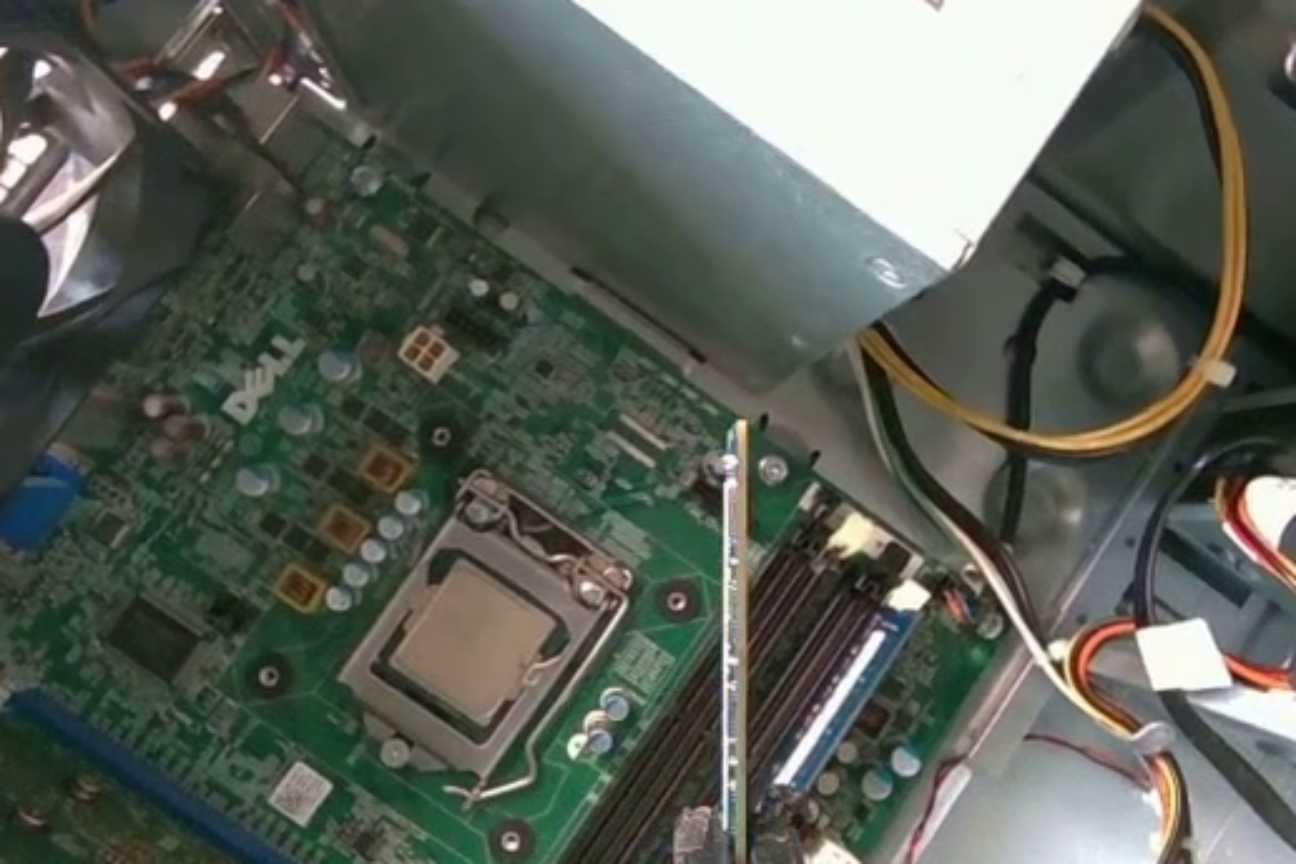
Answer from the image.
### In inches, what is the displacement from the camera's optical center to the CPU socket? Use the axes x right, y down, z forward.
(-1.7, 1.5, 10.1)

